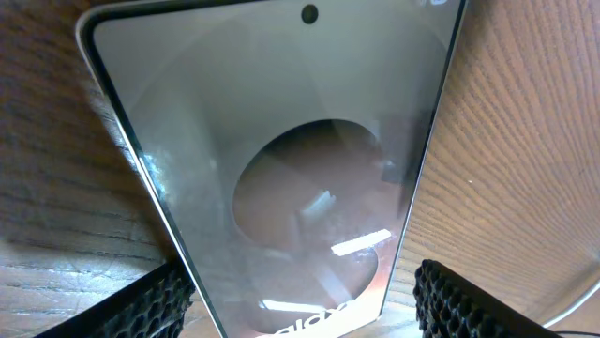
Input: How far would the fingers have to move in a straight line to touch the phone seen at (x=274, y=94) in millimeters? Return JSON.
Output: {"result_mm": 59}
